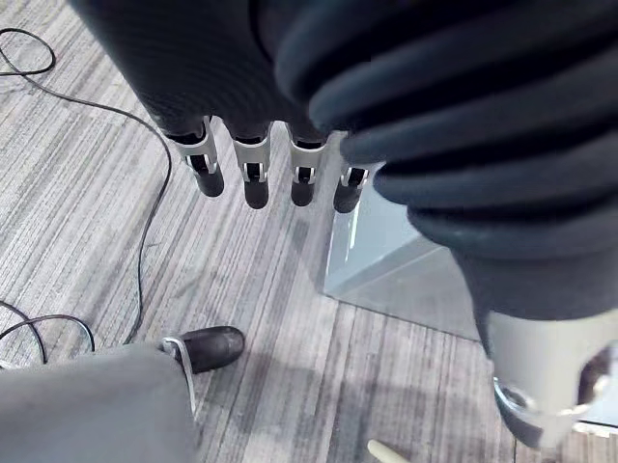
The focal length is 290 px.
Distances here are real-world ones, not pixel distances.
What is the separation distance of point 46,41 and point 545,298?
994 millimetres

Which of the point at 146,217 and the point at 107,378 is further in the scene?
the point at 146,217

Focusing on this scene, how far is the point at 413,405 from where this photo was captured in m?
0.567

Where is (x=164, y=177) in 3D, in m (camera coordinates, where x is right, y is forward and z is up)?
(-0.312, 0.608, 0.135)

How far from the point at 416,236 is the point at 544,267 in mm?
229

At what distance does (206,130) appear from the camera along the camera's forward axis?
10.9 cm

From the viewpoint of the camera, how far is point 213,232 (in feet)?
1.935

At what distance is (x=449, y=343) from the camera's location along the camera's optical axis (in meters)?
0.622

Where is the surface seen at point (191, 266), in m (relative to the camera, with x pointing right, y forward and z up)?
(-0.237, 0.562, -0.047)

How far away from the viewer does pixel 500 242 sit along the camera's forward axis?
5.5 cm

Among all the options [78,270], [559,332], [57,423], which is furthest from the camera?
[78,270]

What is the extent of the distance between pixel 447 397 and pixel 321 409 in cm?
25.9

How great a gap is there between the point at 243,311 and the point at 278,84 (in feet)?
1.769

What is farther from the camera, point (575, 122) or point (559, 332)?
point (559, 332)

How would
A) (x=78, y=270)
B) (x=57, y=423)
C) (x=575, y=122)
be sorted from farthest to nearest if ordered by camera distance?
(x=78, y=270) > (x=57, y=423) > (x=575, y=122)

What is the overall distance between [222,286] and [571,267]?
0.557 meters

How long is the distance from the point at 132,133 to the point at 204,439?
0.609m

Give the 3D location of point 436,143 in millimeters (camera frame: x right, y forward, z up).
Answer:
(21, 52, 18)

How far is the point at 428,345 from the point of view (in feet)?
2.001

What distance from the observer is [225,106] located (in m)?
0.067

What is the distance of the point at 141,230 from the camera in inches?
22.35

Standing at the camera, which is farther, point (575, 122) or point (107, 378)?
point (107, 378)

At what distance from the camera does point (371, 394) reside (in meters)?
0.556
